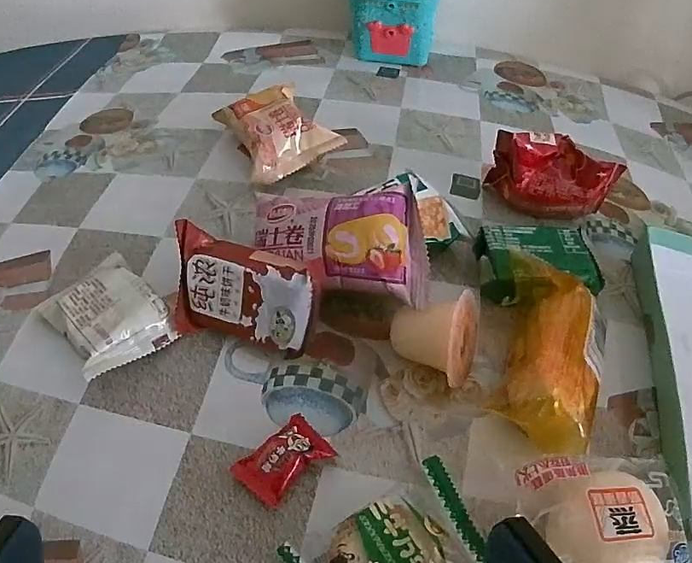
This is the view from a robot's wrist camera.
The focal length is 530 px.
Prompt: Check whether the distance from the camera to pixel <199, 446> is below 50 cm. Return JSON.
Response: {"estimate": true}

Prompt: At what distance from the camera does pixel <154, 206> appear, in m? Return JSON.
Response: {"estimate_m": 0.345}

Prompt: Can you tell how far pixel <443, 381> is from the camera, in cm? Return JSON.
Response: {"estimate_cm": 26.4}

